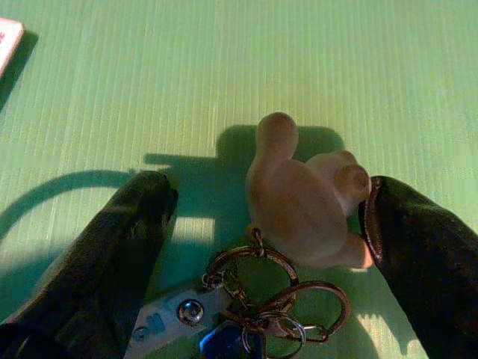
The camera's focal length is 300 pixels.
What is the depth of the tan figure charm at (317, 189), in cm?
9.0
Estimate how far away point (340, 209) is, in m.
0.09
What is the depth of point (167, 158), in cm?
11.4
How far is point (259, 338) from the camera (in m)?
0.09
